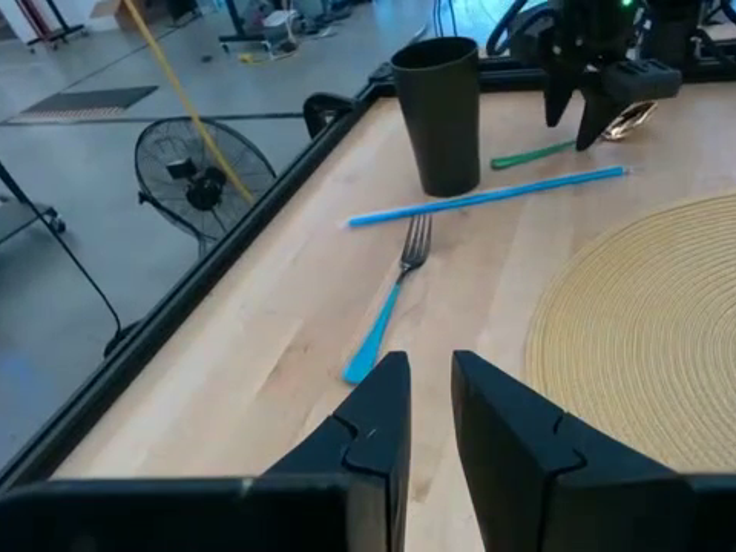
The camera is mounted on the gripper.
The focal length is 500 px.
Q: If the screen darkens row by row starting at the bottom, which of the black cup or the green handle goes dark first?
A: the green handle
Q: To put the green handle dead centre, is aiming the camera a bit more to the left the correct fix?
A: no
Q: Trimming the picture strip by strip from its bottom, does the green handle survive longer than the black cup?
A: no
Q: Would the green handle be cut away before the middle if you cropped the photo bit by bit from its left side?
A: no
